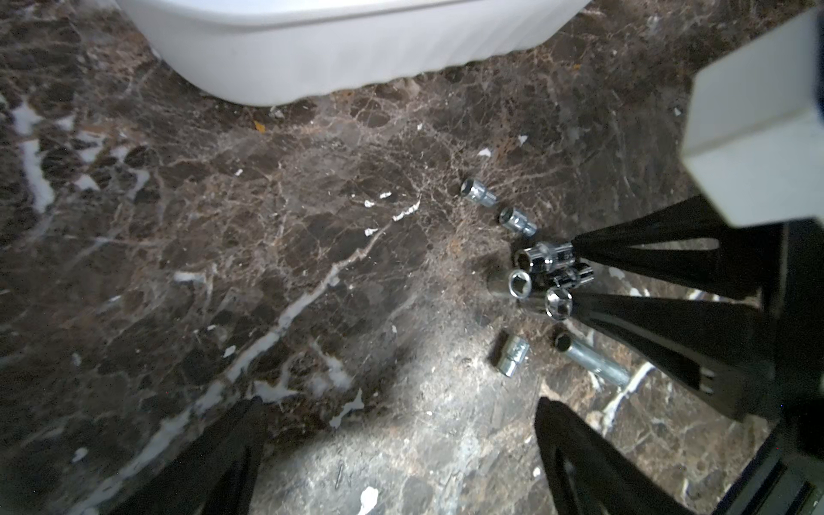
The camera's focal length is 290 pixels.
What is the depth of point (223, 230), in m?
0.122
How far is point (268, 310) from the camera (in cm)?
12.3
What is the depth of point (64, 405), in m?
0.101
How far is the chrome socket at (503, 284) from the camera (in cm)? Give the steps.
Physical size ≈ 2.2 cm
Edge pixels: (487, 284), (531, 284)
Apparent size = 531 - 487 = 44 px
Depth = focal length * physical size / apparent size = 290 * 2.2 / 44 = 14.5 cm
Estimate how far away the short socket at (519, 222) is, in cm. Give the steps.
Physical size ≈ 2.3 cm
Edge pixels: (500, 212), (536, 231)
Apparent size = sqrt((536 - 500)^2 + (231 - 212)^2) = 41 px
Depth = focal length * physical size / apparent size = 290 * 2.3 / 41 = 16.3 cm
